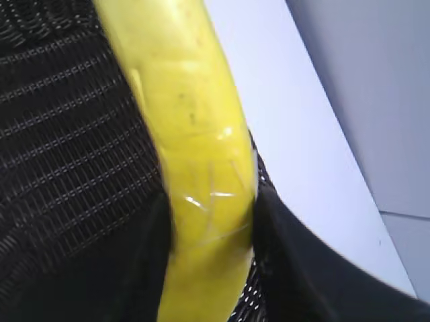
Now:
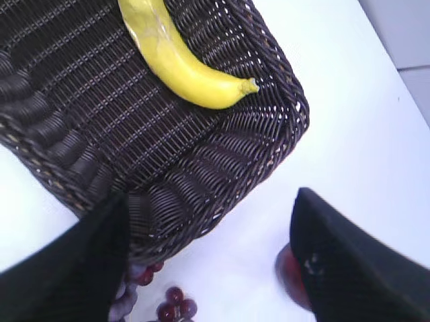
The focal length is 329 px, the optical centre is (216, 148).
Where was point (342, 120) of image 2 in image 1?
hidden
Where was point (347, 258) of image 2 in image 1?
on the gripper
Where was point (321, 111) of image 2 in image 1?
hidden
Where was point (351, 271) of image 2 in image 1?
on the gripper
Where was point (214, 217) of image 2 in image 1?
out of view
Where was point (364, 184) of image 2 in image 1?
out of view
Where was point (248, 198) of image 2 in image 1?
out of view
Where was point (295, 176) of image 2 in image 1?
out of view
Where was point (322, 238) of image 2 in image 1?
on the gripper
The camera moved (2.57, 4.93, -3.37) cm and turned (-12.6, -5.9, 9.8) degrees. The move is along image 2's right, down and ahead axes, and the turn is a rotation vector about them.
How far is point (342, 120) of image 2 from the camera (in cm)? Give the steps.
Match in image 1: hidden, so can't triangulate
Depth by eye ≈ 35.0 cm
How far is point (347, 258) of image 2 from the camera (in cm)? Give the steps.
Match in image 1: it moves with the camera, so can't triangulate
Depth by eye ≈ 8.0 cm
